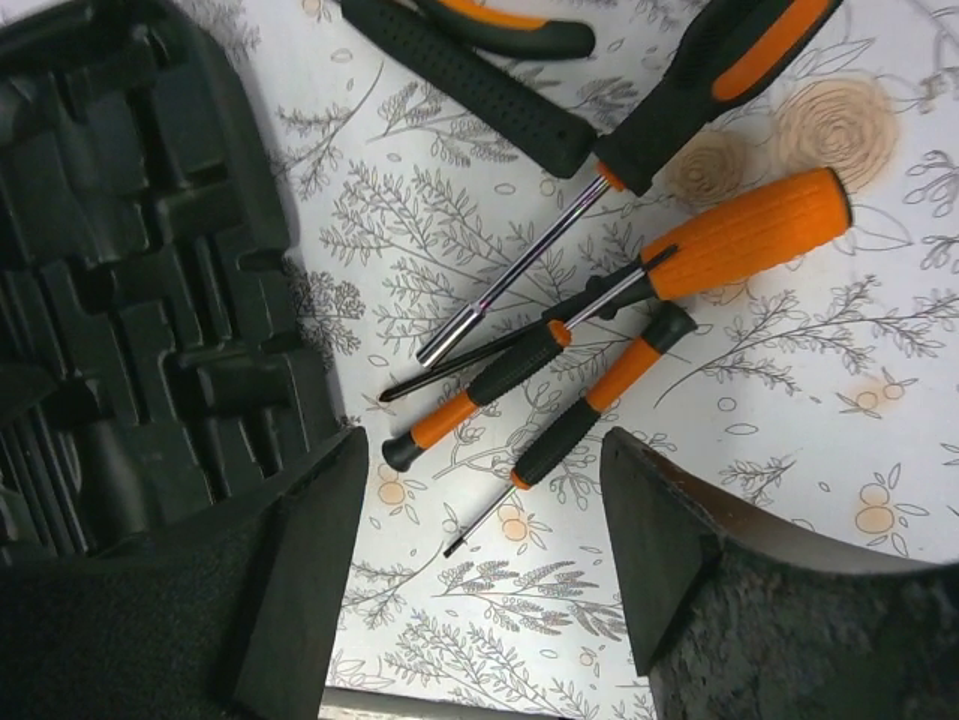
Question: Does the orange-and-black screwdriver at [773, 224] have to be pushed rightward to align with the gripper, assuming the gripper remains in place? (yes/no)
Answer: No

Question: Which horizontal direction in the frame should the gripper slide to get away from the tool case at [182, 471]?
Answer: Right

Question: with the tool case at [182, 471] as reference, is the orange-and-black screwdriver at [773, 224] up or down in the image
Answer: Up

